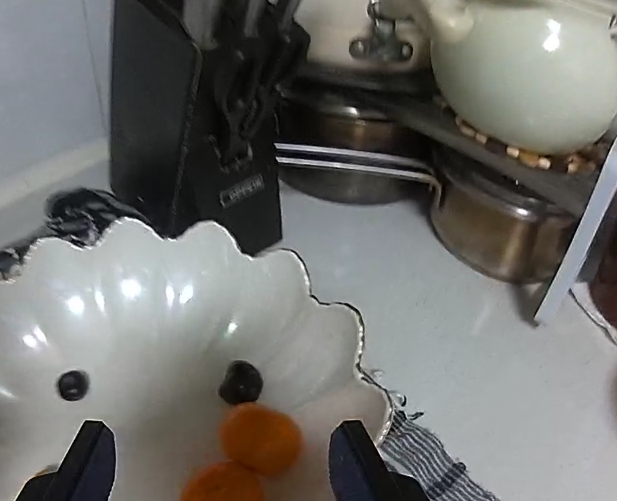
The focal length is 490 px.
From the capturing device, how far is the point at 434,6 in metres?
0.252

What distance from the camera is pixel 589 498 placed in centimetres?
27.2

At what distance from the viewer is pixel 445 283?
0.421m

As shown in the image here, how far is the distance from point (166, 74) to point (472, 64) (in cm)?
20.6

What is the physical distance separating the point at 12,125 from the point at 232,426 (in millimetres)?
335

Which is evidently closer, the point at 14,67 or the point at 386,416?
the point at 386,416

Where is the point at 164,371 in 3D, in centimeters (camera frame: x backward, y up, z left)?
(-31.4, -8.1, 9.6)

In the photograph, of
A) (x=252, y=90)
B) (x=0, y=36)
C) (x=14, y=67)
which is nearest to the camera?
(x=252, y=90)

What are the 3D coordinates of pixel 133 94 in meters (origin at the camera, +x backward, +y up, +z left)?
(-0.340, 0.120, 0.126)

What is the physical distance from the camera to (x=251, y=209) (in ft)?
1.288

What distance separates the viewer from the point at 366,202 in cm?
49.1

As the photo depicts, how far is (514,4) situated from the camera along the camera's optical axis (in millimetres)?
274

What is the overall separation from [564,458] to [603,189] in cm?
18.4

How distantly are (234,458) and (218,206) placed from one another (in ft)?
0.628

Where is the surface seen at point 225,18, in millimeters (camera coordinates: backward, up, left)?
(-268, 139, 44)

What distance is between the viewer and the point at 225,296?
13.17 inches

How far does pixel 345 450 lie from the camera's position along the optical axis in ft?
0.340

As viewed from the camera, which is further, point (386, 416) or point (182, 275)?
point (182, 275)

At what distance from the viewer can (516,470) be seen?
0.289 m

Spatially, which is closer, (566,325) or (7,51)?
(7,51)

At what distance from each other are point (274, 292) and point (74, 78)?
28.2 cm

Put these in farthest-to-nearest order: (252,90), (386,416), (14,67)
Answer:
(14,67)
(252,90)
(386,416)

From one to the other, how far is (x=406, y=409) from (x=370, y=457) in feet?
0.778
